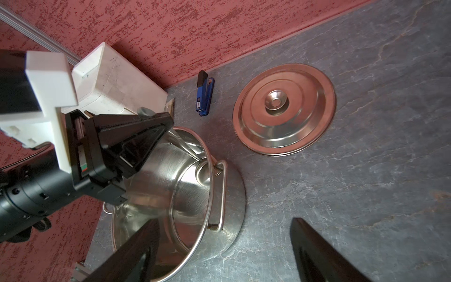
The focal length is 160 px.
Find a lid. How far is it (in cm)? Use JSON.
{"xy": [284, 110], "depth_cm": 40.1}
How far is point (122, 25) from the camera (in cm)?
54.8
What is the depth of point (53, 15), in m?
0.535
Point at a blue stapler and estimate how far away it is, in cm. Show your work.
Position in the image: (205, 82)
Edges: (201, 116), (207, 73)
Size in pixels = √((207 - 201)² + (116 - 73)²) = 43 px
Physical size ≈ 15.1 cm
Distance from the camera = focal length × physical size / size in pixels = 160 × 15.1 / 43 = 56.2 cm
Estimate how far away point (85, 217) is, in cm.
66.1
